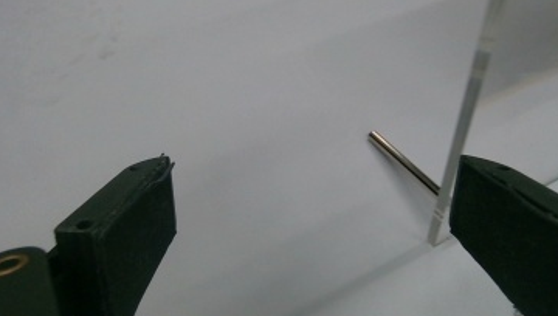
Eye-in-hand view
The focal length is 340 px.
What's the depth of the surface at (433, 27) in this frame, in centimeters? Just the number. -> 25.9
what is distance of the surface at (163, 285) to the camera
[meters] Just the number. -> 0.147
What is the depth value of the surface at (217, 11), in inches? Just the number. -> 11.2
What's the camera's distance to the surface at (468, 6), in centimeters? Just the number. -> 27.5
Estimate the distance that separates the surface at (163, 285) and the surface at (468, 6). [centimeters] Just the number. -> 30.4
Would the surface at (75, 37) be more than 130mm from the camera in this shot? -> Yes.
